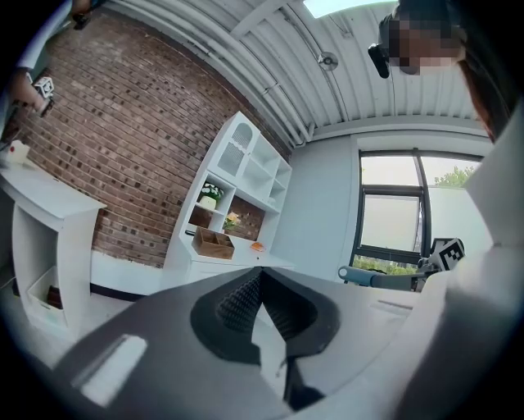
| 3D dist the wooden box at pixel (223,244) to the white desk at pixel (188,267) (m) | 0.240 |
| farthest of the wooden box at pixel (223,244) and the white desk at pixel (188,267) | wooden box |
